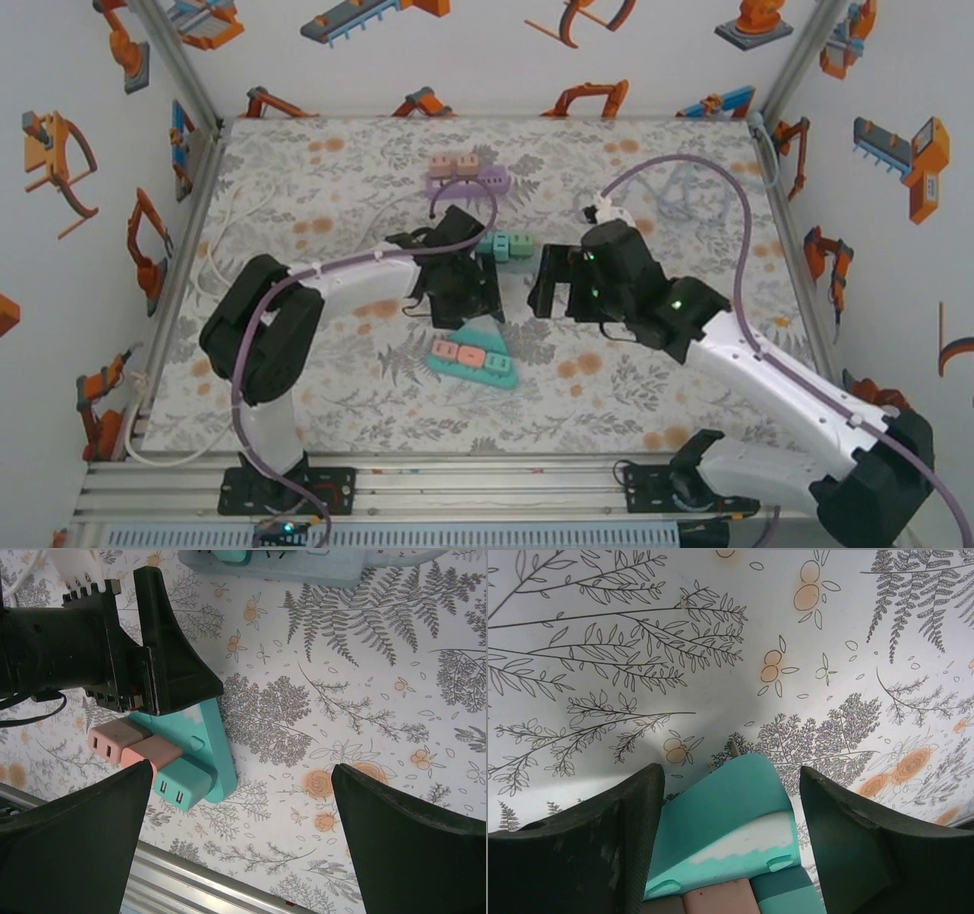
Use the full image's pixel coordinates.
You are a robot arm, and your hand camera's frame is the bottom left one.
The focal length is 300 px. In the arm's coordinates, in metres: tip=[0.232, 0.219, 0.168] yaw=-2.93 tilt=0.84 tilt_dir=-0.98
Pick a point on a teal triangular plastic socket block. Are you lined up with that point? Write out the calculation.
Teal triangular plastic socket block: pixel (215, 749)
Where the gripper would land if lowered vertically: (304, 735)
Offset right in the image ≈ -0.080 m
Offset up in the image ≈ -0.015 m
Image right, in the arm's axes = (cos(yaw), sin(yaw)) = (cos(-2.93), sin(-2.93)) = (-0.978, -0.210)
Image up, in the arm's axes = (-sin(yaw), cos(yaw)) = (0.210, -0.978)
Move = offset right * image right + offset up * image up = -0.080 * (-0.978, -0.210) + (-0.015) * (0.210, -0.978) = (0.075, 0.031) m
Goal = tip + move = (0.232, 0.219) + (0.075, 0.031) = (0.307, 0.250) m
Distance to move = sqrt(0.075^2 + 0.031^2) = 0.081 m
Lined up (within 0.02 m)? 0.081 >= 0.02, so no
